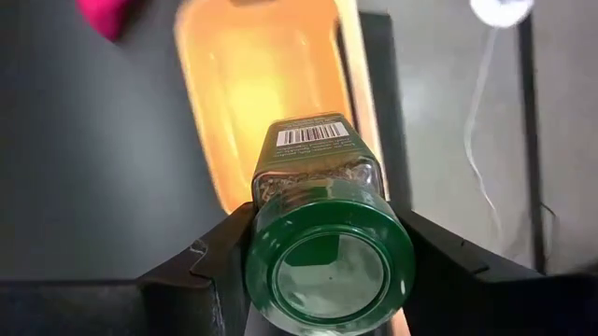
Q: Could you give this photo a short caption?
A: Gripper holding a jar above an orange tray
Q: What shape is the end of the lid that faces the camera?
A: It is round, with a circular rim around a flat middle.
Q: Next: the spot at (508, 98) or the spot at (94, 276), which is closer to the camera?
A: The spot at (94, 276).
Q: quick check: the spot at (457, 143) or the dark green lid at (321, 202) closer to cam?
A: The dark green lid at (321, 202).
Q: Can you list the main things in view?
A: Green-lidded jar, black gripper, orange tray, white cord, dark surface
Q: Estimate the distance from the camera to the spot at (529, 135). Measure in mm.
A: 1298mm.
